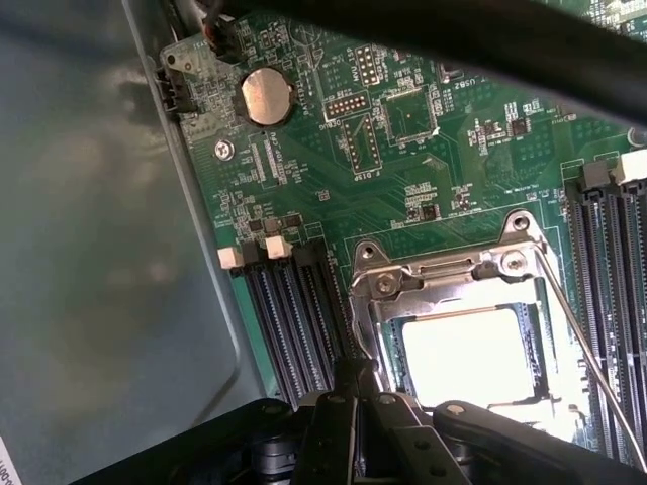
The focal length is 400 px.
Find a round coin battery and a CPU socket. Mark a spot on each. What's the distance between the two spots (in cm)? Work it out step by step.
Round coin battery: at (265, 98), depth ≈ 14.6 cm
CPU socket: at (455, 278), depth ≈ 14.5 cm
Offset in the image plane ≈ 9.6 cm
Depth offset = 14.6 - 14.5 = 0.1 cm
Straight-line distance = sqrt(offset in the image plane^2 + depth offset^2) = sqrt(9.6^2 + 0.1^2) = 9.6 cm
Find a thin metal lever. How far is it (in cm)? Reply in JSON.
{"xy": [586, 350], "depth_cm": 14.4}
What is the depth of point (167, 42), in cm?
16.2
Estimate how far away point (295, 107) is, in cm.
14.8
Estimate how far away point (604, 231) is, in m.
0.131
